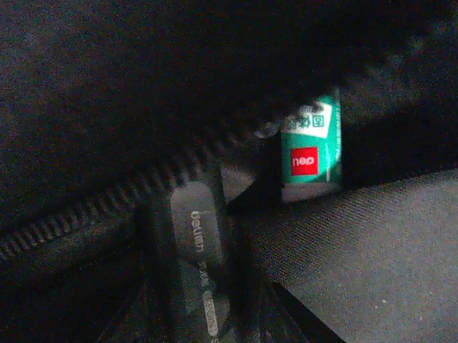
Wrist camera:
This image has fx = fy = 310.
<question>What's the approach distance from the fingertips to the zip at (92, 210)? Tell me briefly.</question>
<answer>1.6 cm or so.</answer>
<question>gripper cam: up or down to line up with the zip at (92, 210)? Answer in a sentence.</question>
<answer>It's up.</answer>
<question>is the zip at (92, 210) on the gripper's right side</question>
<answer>No.</answer>
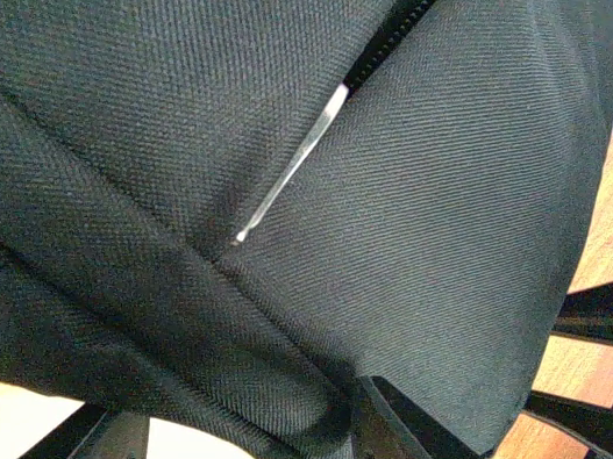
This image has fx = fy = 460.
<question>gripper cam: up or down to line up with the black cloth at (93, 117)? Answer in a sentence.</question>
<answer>It's up.</answer>
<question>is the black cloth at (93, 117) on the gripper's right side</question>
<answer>No.</answer>
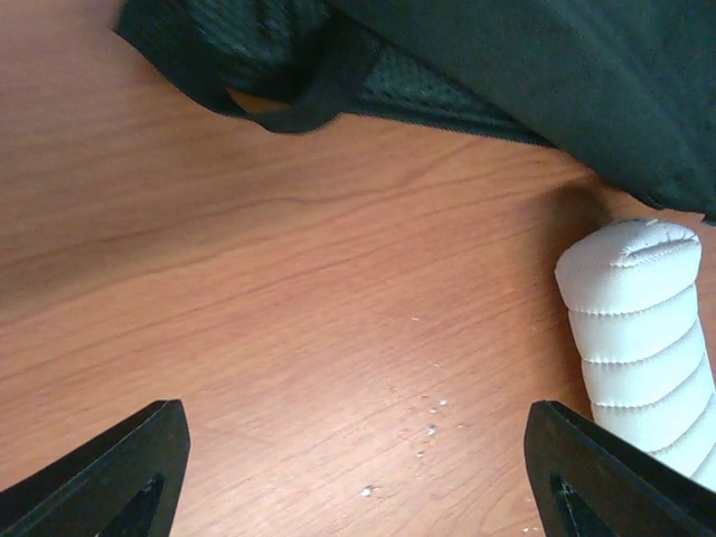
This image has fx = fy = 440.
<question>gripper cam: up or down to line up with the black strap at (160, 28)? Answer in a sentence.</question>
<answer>It's up.</answer>
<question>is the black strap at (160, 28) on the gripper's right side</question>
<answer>No.</answer>
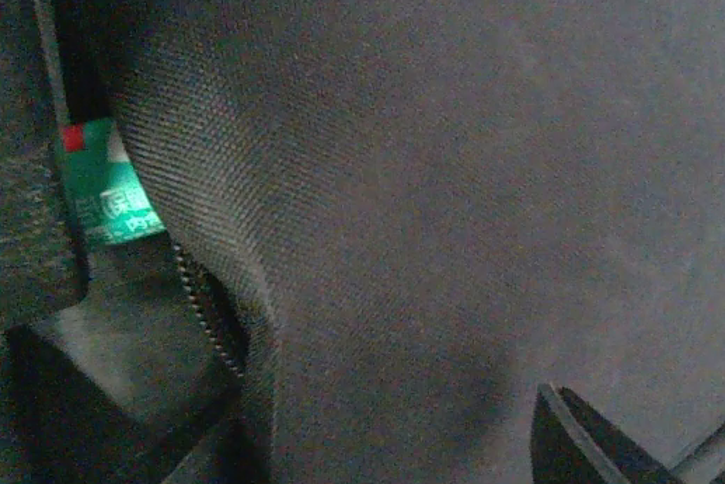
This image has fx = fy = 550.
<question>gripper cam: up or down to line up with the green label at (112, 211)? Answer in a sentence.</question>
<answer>It's up.</answer>
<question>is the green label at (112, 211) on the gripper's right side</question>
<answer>No.</answer>
